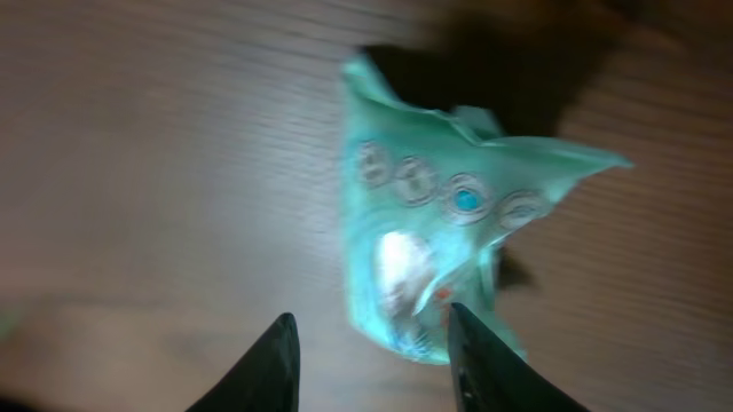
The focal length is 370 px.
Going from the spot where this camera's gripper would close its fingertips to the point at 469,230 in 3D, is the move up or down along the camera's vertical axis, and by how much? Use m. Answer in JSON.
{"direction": "up", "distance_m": 0.027}

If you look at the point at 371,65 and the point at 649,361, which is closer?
the point at 371,65

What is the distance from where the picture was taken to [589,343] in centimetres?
17.7

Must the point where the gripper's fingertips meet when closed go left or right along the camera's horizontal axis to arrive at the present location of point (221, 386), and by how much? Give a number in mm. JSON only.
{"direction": "left", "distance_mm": 24}

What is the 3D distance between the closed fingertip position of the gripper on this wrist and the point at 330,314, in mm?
107

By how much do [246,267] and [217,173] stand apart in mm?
54

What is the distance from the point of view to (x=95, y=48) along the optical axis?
0.14 m

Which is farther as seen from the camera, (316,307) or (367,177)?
(316,307)

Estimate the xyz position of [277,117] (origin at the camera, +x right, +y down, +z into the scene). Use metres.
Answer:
(-0.032, -0.033, 0.140)

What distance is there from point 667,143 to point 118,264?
0.26 meters

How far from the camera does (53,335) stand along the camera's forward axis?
0.876 ft

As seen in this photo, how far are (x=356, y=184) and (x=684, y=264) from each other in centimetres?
13.5

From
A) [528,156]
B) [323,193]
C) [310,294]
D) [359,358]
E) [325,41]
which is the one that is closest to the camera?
[528,156]

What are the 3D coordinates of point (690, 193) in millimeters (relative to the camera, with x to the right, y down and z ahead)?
(114, -4, 128)

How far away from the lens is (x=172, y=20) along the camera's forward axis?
127 mm

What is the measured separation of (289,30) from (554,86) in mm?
88

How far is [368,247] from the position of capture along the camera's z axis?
11.9 centimetres

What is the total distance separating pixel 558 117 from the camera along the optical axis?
0.12 m

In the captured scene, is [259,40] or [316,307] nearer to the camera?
[259,40]

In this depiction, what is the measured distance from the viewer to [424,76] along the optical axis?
12.3 centimetres

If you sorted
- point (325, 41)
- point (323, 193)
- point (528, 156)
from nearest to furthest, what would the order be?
point (528, 156)
point (325, 41)
point (323, 193)

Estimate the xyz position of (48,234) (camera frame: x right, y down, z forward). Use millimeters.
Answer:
(-174, 16, 203)

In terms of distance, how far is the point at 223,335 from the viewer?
0.746ft

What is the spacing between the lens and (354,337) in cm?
20.5

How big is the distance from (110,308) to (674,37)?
0.991 feet

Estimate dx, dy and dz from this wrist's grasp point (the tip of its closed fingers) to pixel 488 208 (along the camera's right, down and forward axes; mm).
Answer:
(35, -34, 8)

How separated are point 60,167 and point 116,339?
0.452ft
